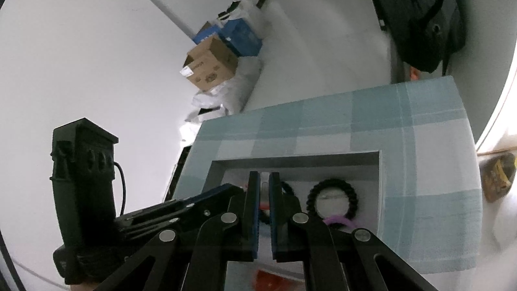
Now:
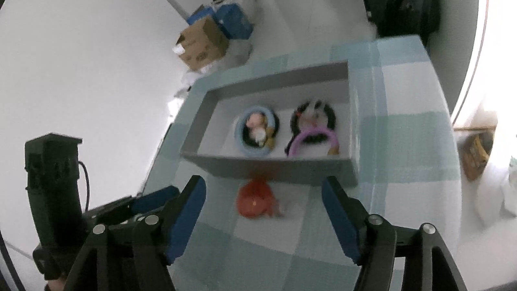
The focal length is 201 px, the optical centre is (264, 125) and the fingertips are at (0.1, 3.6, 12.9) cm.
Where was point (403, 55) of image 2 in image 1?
[436, 109]
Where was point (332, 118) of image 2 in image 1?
[355, 202]
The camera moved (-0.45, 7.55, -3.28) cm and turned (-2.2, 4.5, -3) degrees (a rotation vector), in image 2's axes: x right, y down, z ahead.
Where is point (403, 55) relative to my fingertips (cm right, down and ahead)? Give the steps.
Match in image 1: (436, 109)
Lens distortion: too large to triangulate
Depth ≈ 20.3 cm
Right of the camera ≈ 18.0 cm
Down from the camera ≈ -9.1 cm
From the fingertips = (right, down, depth) - fingertips = (18.0, -9.1, 20.3) - (0.1, 3.6, 12.9) = (17.9, -12.7, 7.4) cm
Between the fingers? no
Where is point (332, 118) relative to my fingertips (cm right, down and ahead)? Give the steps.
Match in image 1: (355, 202)
Lens distortion: too large to triangulate
Depth ≈ 20.1 cm
Right of the camera ≈ 7.1 cm
Down from the camera ≈ -0.8 cm
From the fingertips = (right, down, depth) - fingertips = (7.1, -0.8, 20.1) - (0.1, 3.6, 12.9) = (7.0, -4.4, 7.2) cm
Between the fingers? no
